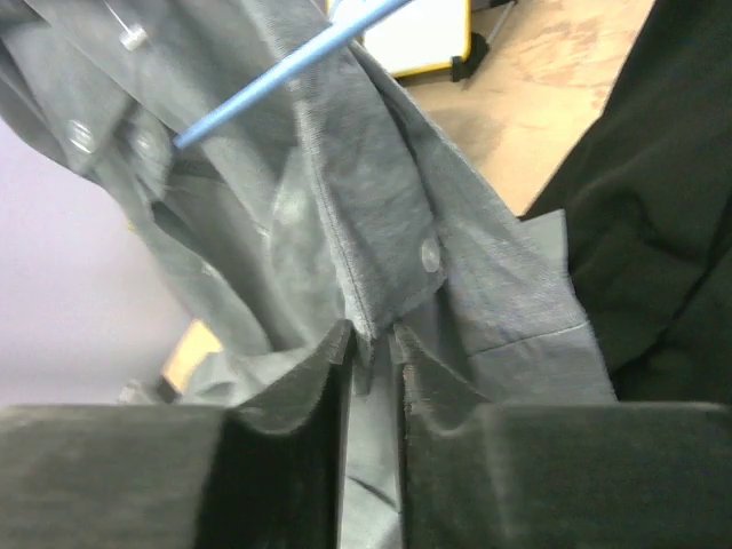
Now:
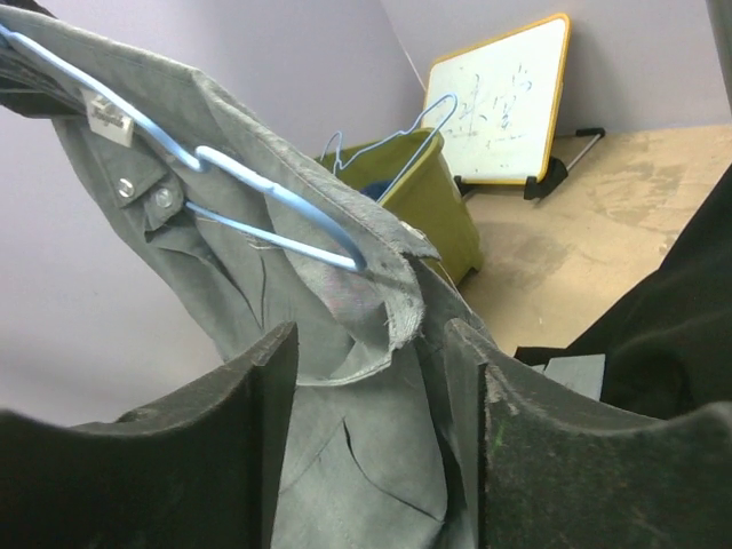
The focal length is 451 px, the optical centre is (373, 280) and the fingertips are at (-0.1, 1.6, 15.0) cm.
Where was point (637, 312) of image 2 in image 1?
[587, 162]
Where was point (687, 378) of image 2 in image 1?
[645, 206]
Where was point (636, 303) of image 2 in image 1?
[584, 154]
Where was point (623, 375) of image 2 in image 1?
[584, 221]
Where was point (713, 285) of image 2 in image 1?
[655, 117]
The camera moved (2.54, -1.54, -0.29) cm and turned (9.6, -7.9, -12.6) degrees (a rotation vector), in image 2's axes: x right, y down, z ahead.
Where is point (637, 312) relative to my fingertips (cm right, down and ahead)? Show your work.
In image 1: (587, 162)
Lens distortion: small
Without the rotation = (587, 162) rotated by (-9.6, 7.9, 12.6) degrees = (677, 292)
Disparity in x = 677 − 637 = 40 px
Pixels from centre = 677 − 373 = 304 px
Depth = (focal length × move right − pixels from centre × move ahead) / disparity = (451 × 2.54 − 304 × (-0.29)) / 40 = (1145.54 − (-88.16)) / 40 = 1233.7 / 40 = 30.8 cm
Right of the camera ≈ 18.3 cm
Down from the camera ≈ 2.2 cm
Offset = (right, down, depth) − fingertips = (18.3, 2.2, 30.8) − (-0.1, 1.6, 15.0) = (18.4, 0.6, 15.8) cm
Between the fingers? no
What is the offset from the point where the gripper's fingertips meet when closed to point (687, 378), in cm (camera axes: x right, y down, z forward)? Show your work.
In image 1: (645, 206)
Lens distortion: small
Without the rotation = (645, 206) rotated by (-9.6, 7.9, 12.6) degrees = (739, 352)
Disparity in x = 739 − 687 = 52 px
Pixels from centre = 739 − 373 = 366 px
Depth = (focal length × move right − pixels from centre × move ahead) / disparity = (451 × 2.54 − 366 × (-0.29)) / 52 = (1145.54 − (-106.14)) / 52 = 1251.68 / 52 = 24.1 cm
Right of the camera ≈ 17.1 cm
Down from the camera ≈ 5.3 cm
Offset = (right, down, depth) − fingertips = (17.1, 5.3, 24.1) − (-0.1, 1.6, 15.0) = (17.2, 3.7, 9.1) cm
Between the fingers? no
